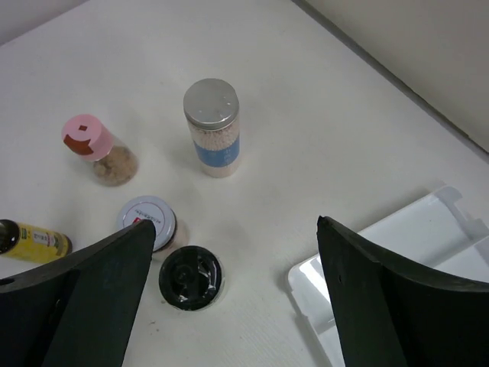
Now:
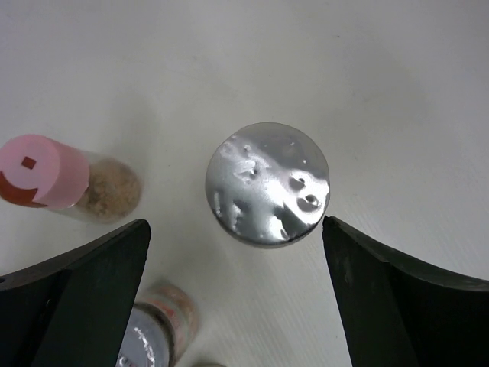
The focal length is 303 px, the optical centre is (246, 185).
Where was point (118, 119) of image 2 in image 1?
[117, 124]
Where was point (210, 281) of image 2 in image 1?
[191, 209]
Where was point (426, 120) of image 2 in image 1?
[306, 99]
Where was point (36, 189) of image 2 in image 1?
[89, 140]
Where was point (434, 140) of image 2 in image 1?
[312, 109]
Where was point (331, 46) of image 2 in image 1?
[245, 67]
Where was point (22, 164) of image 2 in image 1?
[79, 128]
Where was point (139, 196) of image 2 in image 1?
[137, 166]
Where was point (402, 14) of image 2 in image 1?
[282, 47]
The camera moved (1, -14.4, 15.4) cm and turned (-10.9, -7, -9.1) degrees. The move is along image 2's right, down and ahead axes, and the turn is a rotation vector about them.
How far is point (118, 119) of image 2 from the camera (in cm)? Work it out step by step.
Same point in image 1: (117, 124)
Lens distortion: small
With the camera's turn undone = (117, 124) rotated by (10.9, 7, 9.1) degrees = (168, 47)
Disparity in y = 47 - 119 = -72 px
Pixels from centre = 47 - 185 = -138 px
Depth = (focal length × move down - pixels from centre × move ahead) / disparity = (303 × (-14.4) - (-138) × 15.4) / (-72) = (-4363.2 - (-2125.2)) / (-72) = -2238 / (-72) = 31.1 cm
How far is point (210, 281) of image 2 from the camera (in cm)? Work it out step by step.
Same point in image 1: (191, 209)
Lens distortion: small
With the camera's turn undone = (191, 209) rotated by (10.9, 7, 9.1) degrees = (230, 145)
Disparity in y = 145 - 281 = -136 px
Pixels from centre = 145 - 185 = -40 px
Depth = (focal length × move down - pixels from centre × move ahead) / disparity = (303 × (-14.4) - (-40) × 15.4) / (-136) = (-4363.2 - (-616)) / (-136) = -3747.2 / (-136) = 27.6 cm
